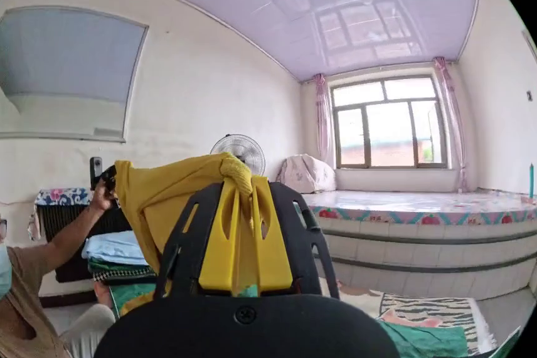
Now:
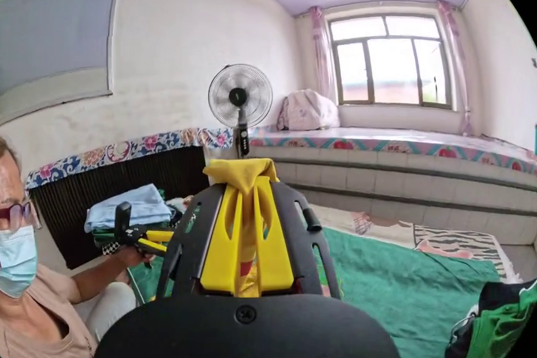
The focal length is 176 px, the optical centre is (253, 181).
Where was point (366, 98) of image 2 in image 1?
[362, 161]
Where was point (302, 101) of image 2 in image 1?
[299, 164]
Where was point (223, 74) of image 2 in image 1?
[223, 142]
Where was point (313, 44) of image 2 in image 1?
[316, 110]
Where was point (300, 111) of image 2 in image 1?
[297, 174]
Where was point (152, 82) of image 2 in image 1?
[162, 138]
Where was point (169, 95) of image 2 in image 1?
[175, 151]
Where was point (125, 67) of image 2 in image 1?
[141, 120]
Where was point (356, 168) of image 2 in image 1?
[338, 234]
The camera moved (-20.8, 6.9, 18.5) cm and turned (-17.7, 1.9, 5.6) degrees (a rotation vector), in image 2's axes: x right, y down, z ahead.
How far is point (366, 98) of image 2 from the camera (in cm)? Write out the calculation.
Match in image 1: (362, 161)
Lens distortion: too large to triangulate
Depth by eye ~ 357.3 cm
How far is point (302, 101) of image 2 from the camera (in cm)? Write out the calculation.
Match in image 1: (299, 164)
Lens distortion: too large to triangulate
Depth by eye ~ 331.6 cm
